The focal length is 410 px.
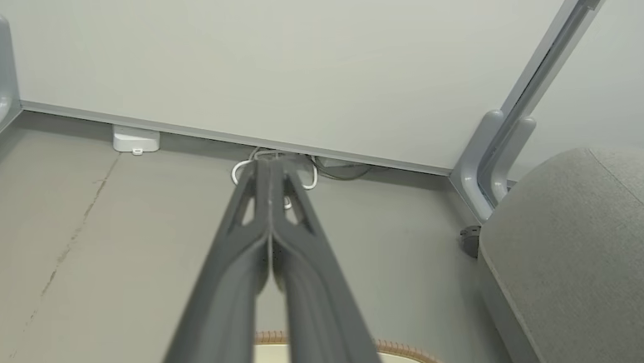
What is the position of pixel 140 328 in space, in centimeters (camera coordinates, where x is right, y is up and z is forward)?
(-24.4, -19.8, 53.8)

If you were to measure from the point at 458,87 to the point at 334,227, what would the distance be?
36.5 centimetres

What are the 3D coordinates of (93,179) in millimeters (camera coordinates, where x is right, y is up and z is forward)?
(-418, 2, 706)

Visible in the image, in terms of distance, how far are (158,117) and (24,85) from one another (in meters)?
0.250

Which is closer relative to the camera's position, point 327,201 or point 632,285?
point 632,285

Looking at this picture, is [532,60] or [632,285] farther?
[532,60]

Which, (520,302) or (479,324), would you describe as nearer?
(520,302)

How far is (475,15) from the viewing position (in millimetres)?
712

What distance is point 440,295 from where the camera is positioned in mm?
749

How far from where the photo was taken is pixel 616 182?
1.697 ft

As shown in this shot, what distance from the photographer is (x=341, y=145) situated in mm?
858

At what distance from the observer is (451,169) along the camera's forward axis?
3.085ft

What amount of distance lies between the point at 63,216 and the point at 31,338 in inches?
8.26

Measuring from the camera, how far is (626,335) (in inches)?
17.48

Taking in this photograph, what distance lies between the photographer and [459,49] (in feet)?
2.463

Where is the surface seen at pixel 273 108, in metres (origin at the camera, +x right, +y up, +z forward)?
(-0.094, 0.142, 0.781)

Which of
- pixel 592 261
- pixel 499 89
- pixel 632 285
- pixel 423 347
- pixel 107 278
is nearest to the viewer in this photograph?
pixel 632 285

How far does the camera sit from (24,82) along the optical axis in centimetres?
67.7

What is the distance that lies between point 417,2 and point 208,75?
0.391 meters

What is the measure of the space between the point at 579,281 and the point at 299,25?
54.3 cm

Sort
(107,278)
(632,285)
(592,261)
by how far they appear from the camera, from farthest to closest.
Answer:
(107,278) → (592,261) → (632,285)

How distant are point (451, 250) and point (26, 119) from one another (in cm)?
91.3

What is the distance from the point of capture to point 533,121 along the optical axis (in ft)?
2.859
